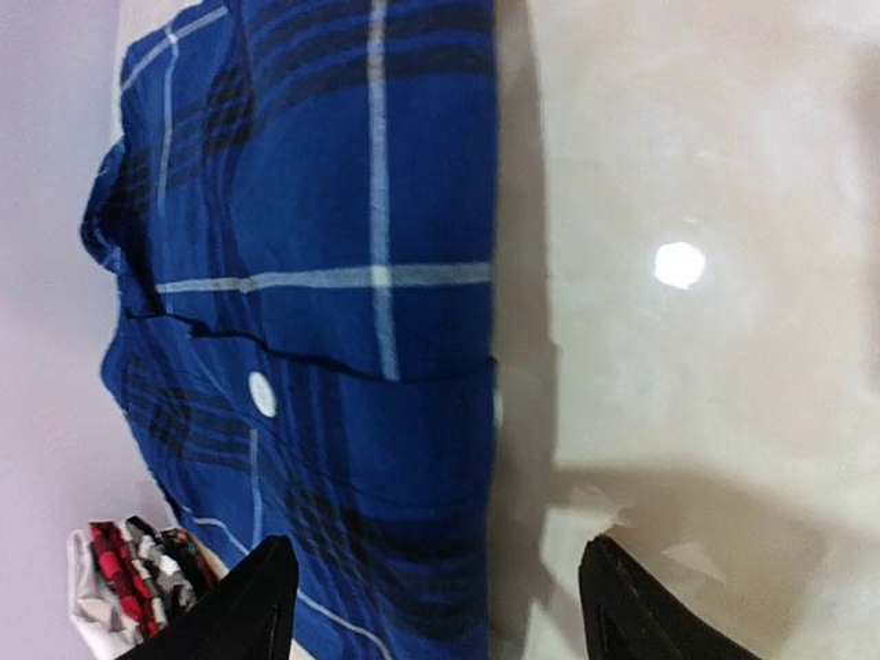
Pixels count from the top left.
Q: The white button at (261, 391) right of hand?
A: No
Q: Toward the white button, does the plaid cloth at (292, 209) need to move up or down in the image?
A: Down
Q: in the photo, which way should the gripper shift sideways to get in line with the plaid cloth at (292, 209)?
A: Left
